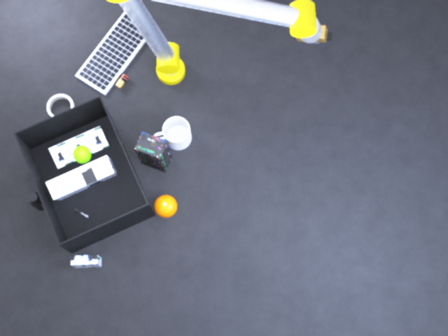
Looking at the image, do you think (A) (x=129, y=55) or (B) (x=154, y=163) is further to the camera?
(A) (x=129, y=55)

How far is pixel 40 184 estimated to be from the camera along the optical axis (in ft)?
7.348

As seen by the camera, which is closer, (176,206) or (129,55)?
(176,206)

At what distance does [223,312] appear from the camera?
2.211 meters

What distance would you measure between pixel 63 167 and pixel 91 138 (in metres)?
0.154

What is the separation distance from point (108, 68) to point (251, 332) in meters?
1.033

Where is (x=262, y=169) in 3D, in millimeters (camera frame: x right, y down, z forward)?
(129, 6, 2337)

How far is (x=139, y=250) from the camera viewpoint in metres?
2.271

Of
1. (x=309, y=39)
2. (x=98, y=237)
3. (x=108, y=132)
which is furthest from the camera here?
(x=108, y=132)

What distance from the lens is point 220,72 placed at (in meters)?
2.436

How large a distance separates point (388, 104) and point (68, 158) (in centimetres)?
110.4

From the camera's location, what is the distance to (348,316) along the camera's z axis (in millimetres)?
2200

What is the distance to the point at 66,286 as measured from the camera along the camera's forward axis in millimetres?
2244

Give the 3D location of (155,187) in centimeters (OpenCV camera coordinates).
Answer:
(-23.0, 6.7, 232.7)

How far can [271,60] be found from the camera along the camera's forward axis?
244.4 centimetres

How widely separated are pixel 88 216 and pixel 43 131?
0.320 metres

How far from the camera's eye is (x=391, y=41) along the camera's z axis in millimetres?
2454
